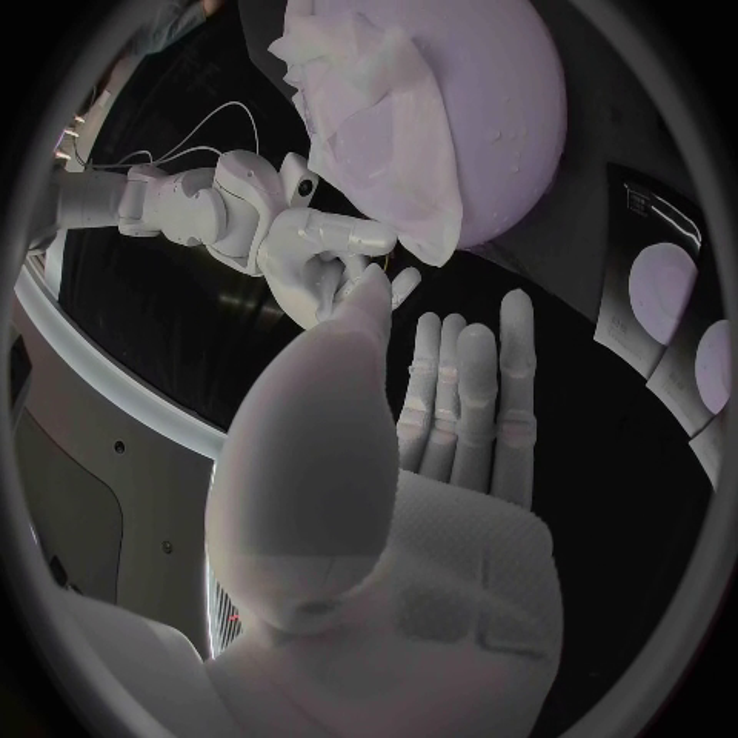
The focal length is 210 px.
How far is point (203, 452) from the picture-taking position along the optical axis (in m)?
1.040
